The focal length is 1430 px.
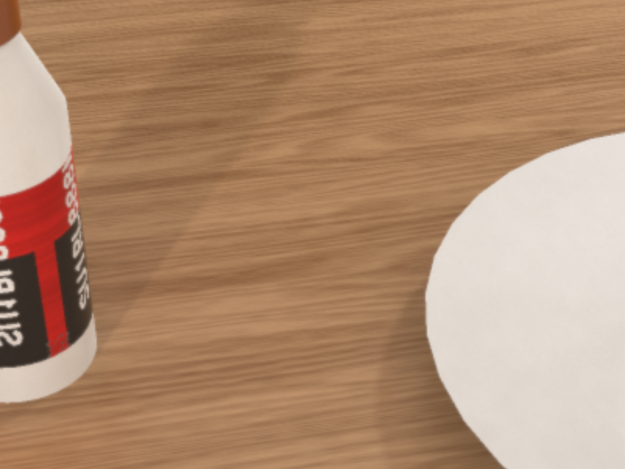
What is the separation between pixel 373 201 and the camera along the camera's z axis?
1.785ft

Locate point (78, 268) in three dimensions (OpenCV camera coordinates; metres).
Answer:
(-0.073, 0.011, 0.449)

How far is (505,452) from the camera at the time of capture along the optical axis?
0.41 m

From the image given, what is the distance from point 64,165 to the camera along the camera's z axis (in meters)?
0.42

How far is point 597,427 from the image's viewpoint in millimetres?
441

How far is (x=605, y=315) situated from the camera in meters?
0.48

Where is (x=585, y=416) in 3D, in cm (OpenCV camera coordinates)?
(8.5, 5.7, 44.4)

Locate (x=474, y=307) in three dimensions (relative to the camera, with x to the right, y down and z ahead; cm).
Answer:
(5.4, 2.4, 47.2)

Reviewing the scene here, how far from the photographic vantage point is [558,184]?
0.53 metres

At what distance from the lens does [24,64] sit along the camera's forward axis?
406 mm

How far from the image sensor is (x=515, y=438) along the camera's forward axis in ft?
1.39

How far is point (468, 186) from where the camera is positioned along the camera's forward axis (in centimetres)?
55.2
